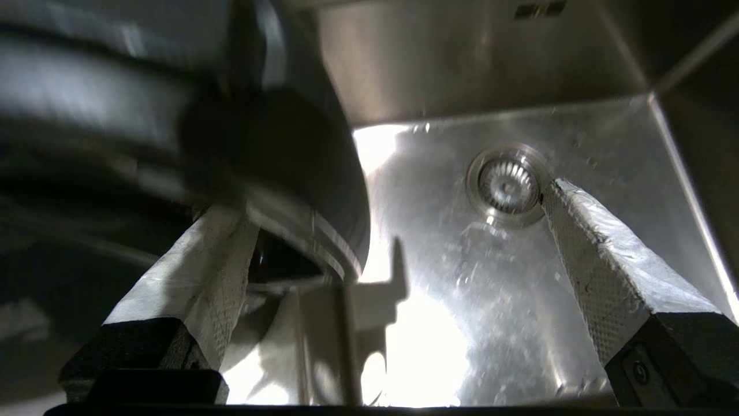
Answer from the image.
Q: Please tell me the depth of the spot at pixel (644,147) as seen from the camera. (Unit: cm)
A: Approximately 51.1 centimeters.
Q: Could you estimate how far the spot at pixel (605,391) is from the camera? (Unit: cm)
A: The spot at pixel (605,391) sits about 43.2 centimeters away.
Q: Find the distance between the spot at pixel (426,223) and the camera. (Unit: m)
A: The camera is 0.488 meters from the spot at pixel (426,223).
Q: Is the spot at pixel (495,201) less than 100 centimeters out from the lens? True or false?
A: True
